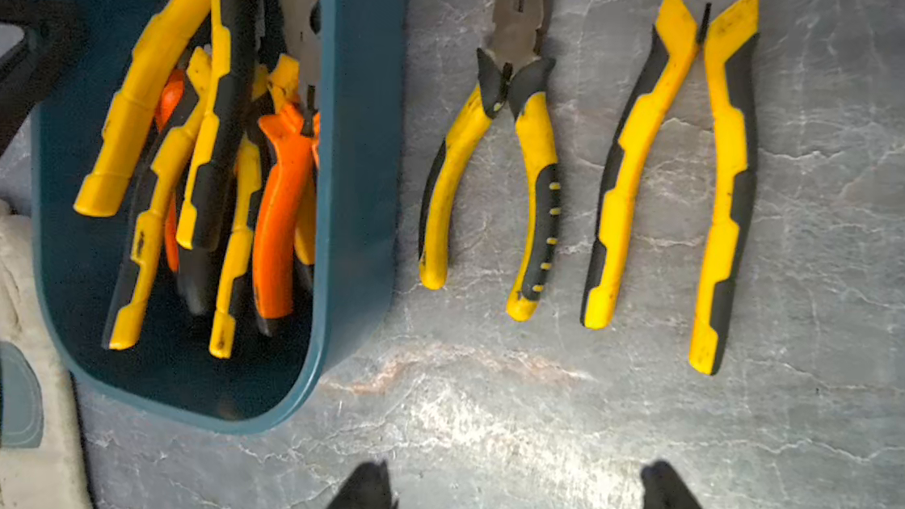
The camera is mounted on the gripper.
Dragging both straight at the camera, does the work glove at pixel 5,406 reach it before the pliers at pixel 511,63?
no
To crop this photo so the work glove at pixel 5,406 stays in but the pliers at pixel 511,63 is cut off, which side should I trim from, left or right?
right
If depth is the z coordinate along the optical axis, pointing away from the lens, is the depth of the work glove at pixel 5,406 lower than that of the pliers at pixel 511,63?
no
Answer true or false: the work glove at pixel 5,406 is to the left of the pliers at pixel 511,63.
true
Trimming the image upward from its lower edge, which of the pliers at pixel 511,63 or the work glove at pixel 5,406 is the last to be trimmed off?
the pliers
